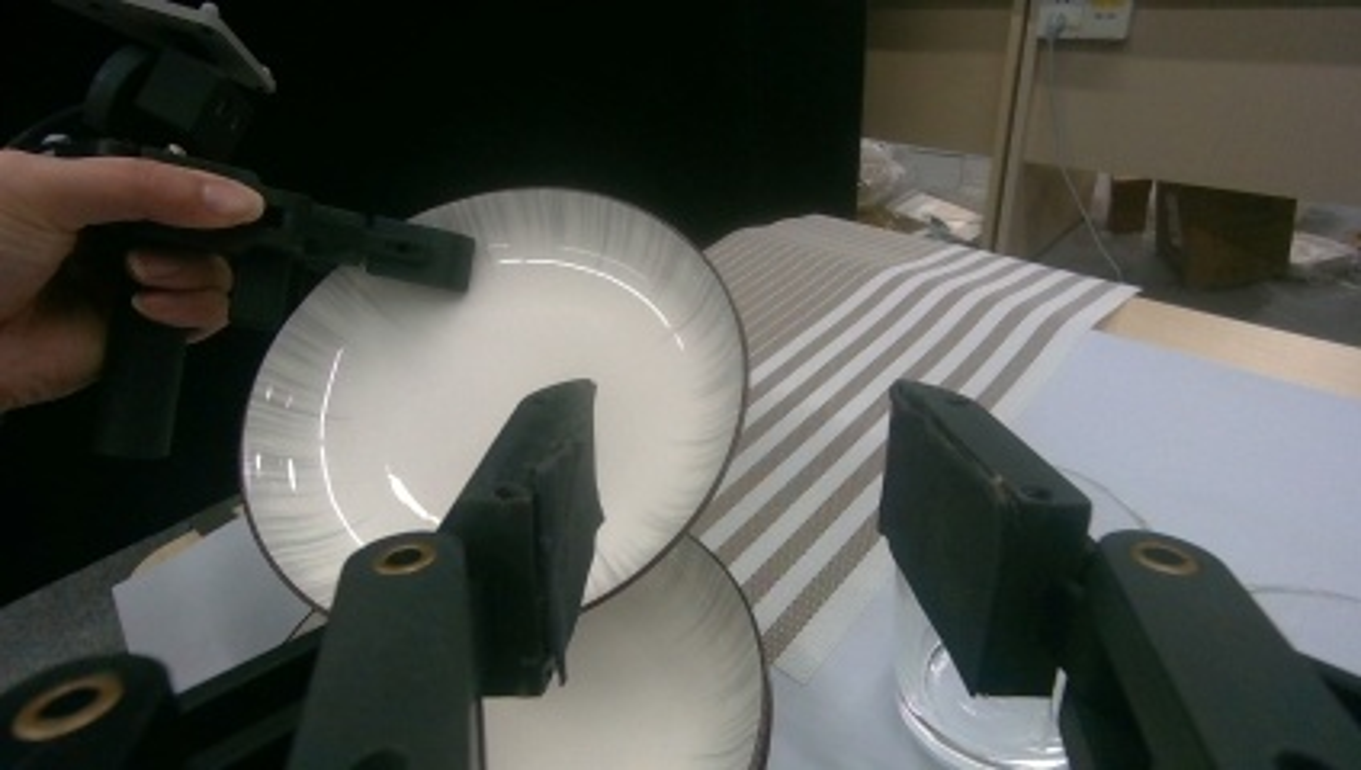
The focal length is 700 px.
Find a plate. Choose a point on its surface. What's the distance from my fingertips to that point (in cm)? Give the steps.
Where the fingertips would meet: pixel (736, 427), depth ≈ 11.2 cm
Plate: pixel (402, 364), depth ≈ 29.2 cm
Forward = object depth - fingertip depth = 29.2 - 11.2 = 18.0 cm
Right of the fingertips ≈ -12.5 cm
Down from the fingertips ≈ -1.6 cm
Straight-line distance = sqrt(forward^2 + right^2 + down^2) = sqrt(18.0^2 + (-12.5)^2 + (-1.6)^2) = 22.0 cm
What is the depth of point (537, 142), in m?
1.115
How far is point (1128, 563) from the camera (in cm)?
6.4
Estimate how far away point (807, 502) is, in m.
0.344
